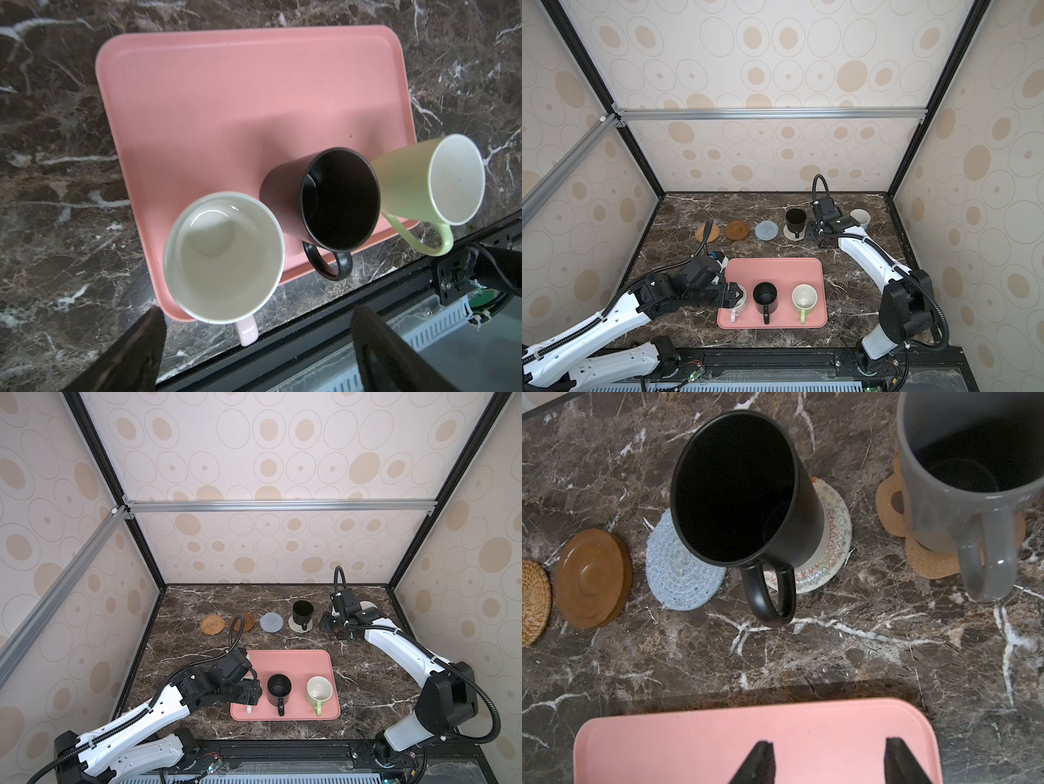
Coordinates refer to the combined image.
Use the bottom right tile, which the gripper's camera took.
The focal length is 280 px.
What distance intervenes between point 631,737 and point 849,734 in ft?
0.793

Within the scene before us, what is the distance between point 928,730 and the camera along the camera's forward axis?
0.643 feet

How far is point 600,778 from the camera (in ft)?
1.125

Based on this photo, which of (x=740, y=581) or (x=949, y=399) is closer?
(x=949, y=399)

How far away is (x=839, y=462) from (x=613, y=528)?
28.2cm

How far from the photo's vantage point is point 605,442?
0.399 metres

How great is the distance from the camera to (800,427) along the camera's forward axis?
28.5 centimetres

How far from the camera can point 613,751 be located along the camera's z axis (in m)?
0.340

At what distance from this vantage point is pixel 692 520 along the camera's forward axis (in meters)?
0.200

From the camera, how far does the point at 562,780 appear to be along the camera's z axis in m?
0.374

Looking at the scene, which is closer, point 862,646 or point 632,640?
point 862,646

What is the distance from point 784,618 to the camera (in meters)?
0.195

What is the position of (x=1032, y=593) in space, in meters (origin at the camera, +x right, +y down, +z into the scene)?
(0.190, 0.004, 0.186)

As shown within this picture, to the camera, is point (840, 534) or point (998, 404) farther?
point (840, 534)

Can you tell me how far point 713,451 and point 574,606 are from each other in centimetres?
28.4

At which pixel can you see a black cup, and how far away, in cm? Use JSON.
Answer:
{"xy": [738, 489], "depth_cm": 23.1}

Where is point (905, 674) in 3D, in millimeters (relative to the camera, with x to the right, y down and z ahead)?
(103, 68, 220)

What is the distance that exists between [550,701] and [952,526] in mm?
478
